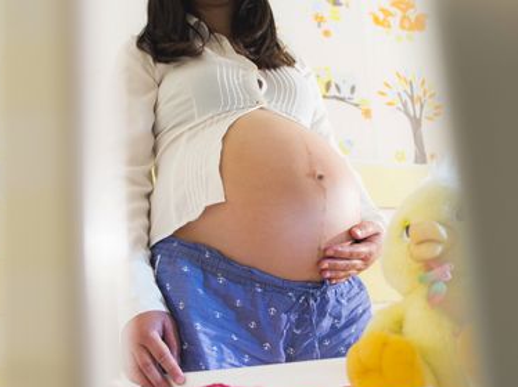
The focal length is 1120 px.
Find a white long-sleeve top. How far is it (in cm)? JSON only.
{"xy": [193, 140], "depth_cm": 214.5}
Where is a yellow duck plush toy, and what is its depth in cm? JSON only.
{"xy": [424, 301], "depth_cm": 158.9}
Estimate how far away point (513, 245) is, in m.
0.927
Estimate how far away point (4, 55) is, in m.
0.991
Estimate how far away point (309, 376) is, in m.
2.045
